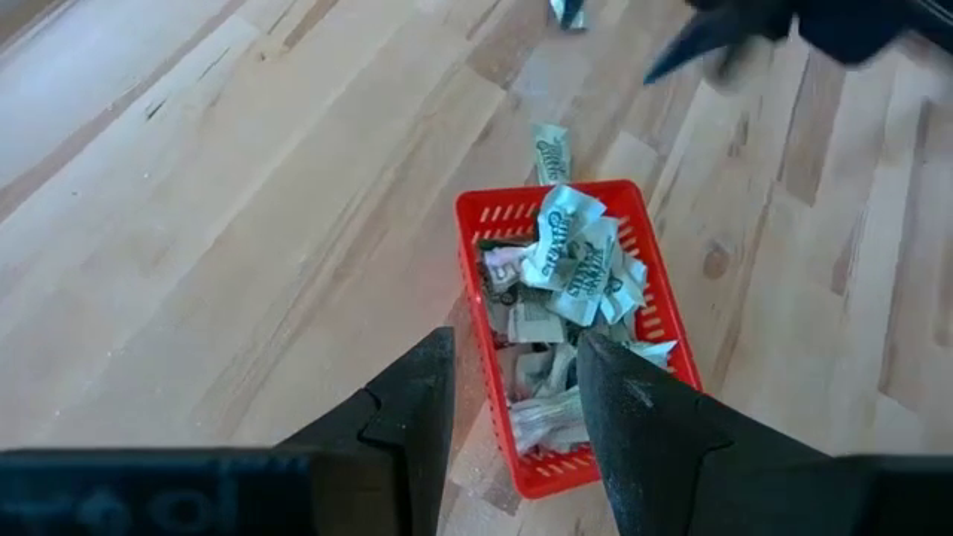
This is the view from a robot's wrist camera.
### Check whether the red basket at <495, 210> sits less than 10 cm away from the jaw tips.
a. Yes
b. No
b

